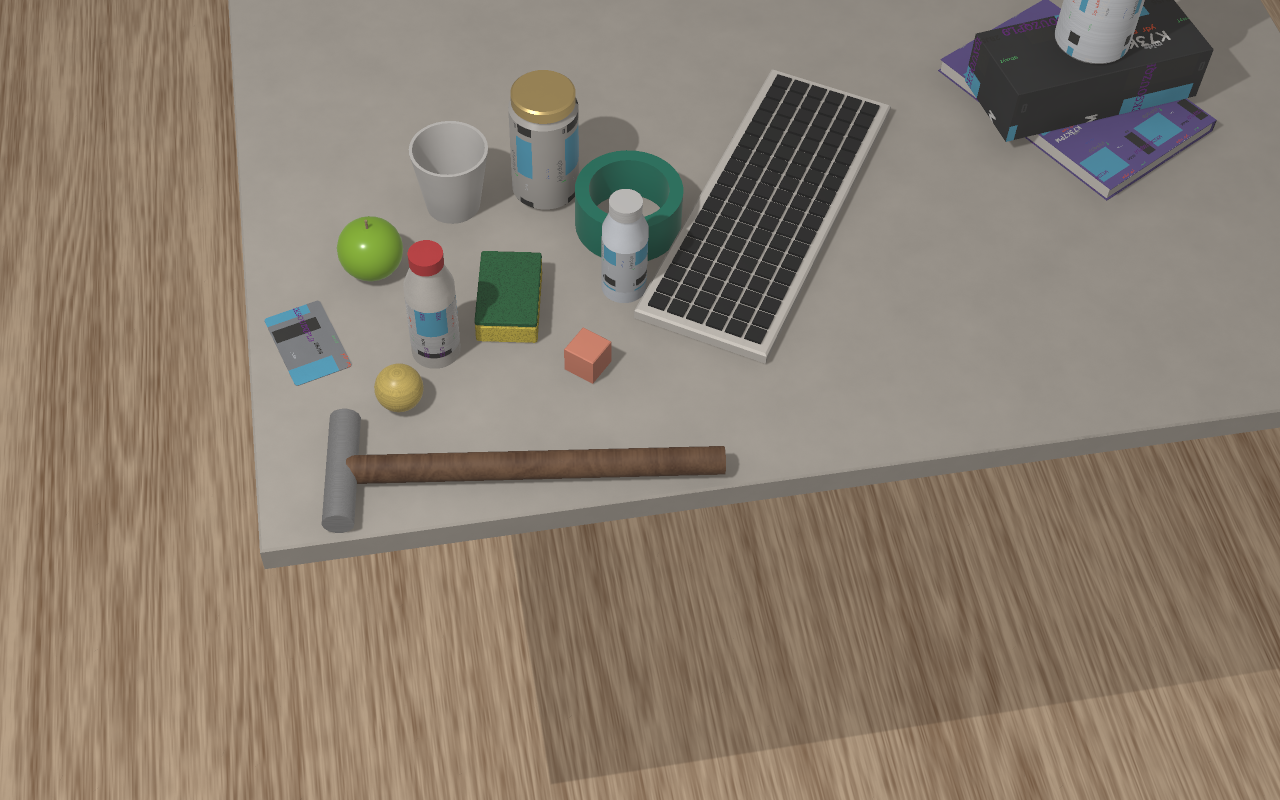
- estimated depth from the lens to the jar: 5 feet.
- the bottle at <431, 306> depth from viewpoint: 5 feet.
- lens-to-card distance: 5 feet.
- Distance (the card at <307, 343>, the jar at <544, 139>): 1 foot.
